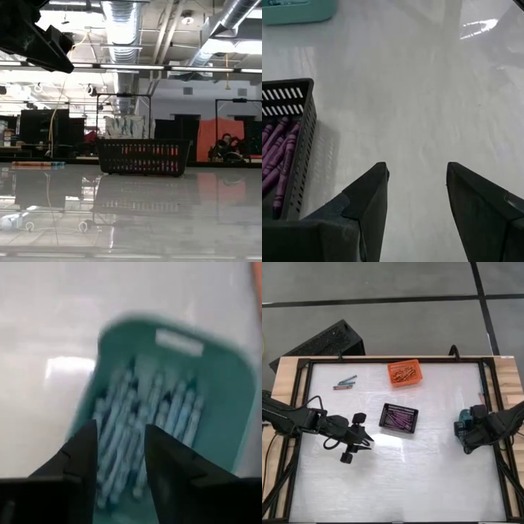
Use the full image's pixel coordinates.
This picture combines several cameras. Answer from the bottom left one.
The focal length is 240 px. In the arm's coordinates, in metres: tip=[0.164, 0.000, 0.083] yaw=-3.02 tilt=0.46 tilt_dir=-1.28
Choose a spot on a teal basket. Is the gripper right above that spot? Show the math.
Teal basket: pixel (228, 400)
Spot straight below the gripper: (121, 426)
Gap right in the image ≈ 0.077 m
Gap up in the image ≈ 0.020 m
Image right, in the arm's axes = (cos(yaw), sin(yaw)) = (cos(-3.02), sin(-3.02)) = (-0.993, -0.121)
Image up, in the arm's axes = (-sin(yaw), cos(yaw)) = (0.121, -0.993)
Move = gap right · image right + gap up · image up = 0.077 · (-0.993, -0.121) + 0.020 · (0.121, -0.993) = (-0.074, -0.029) m
New position = tip + move = (0.164, 0.000) + (-0.074, -0.029) = (0.090, -0.029) m
Distance to move = √((-0.074)² + (-0.029)²) = 0.079 m
Lined up (within 0.02 m)? 0.079 ≥ 0.02, so no
